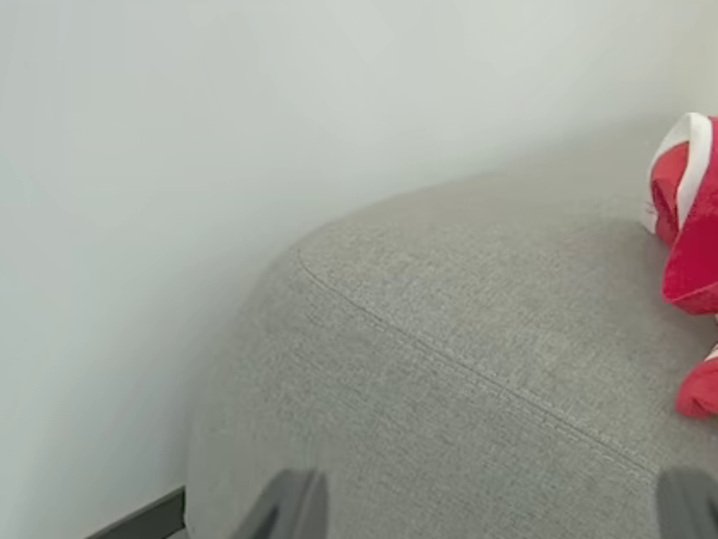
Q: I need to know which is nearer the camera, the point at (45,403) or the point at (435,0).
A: the point at (45,403)
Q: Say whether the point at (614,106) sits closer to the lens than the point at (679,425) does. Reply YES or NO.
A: NO
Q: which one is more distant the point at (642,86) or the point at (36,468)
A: the point at (642,86)
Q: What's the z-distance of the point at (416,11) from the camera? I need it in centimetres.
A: 65.9 cm
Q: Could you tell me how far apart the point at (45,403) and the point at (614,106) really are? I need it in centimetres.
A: 80.4 cm
